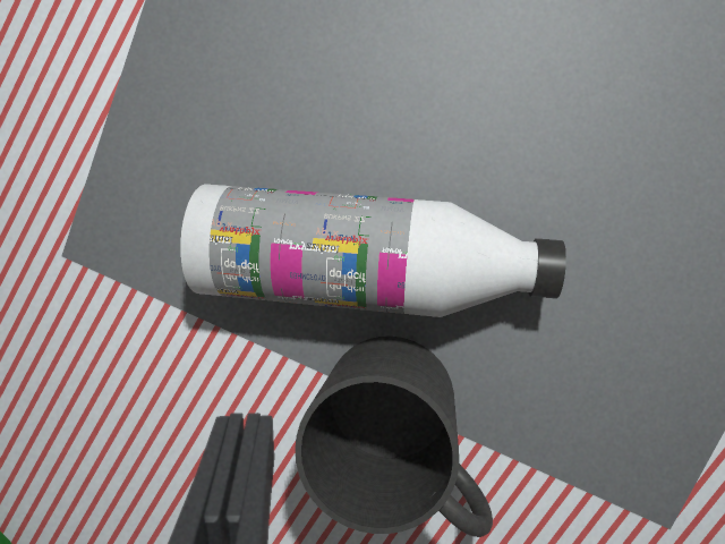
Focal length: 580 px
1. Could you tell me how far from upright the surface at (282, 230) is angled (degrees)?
70
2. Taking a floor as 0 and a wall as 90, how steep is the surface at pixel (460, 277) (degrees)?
27
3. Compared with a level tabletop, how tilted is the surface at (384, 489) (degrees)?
90
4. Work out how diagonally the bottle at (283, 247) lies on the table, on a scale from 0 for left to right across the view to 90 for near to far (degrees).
4
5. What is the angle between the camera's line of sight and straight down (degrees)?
10
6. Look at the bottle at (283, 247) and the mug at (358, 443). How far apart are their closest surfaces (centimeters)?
2.0
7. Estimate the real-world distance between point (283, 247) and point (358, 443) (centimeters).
13.8
